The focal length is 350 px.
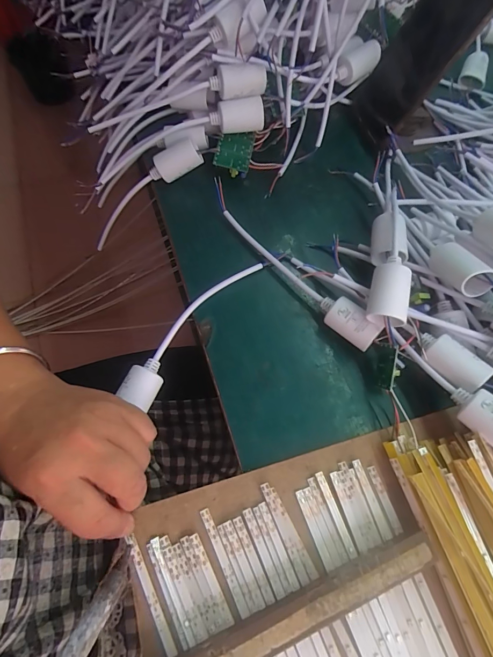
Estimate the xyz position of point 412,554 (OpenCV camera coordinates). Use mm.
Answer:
(106, 145, 226)

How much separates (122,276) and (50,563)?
0.937 meters

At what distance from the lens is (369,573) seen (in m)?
0.221

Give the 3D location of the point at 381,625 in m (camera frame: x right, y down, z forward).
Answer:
(0.086, 0.189, 0.225)

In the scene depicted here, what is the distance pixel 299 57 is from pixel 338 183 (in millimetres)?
135

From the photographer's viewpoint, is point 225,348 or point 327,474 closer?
point 327,474

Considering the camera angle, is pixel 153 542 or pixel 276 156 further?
pixel 276 156

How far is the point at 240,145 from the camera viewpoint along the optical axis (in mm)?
368

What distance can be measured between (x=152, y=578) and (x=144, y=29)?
1.563 feet

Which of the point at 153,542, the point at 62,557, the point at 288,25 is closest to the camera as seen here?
the point at 153,542

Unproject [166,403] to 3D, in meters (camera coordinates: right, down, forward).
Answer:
(-0.092, 0.086, 0.405)

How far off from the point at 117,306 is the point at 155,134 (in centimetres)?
77.0

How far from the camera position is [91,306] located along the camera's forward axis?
1065 millimetres

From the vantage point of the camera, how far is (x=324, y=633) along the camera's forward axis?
0.727 feet

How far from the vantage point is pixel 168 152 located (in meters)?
0.349

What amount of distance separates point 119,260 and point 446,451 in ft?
3.512

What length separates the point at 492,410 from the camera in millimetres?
237

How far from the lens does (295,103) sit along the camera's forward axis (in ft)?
1.213

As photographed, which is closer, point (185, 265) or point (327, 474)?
point (327, 474)

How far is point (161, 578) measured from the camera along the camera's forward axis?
0.748ft

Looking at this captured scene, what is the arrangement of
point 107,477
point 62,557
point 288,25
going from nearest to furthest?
point 107,477 → point 62,557 → point 288,25

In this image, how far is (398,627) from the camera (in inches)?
8.84

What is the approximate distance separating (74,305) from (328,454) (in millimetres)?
1006
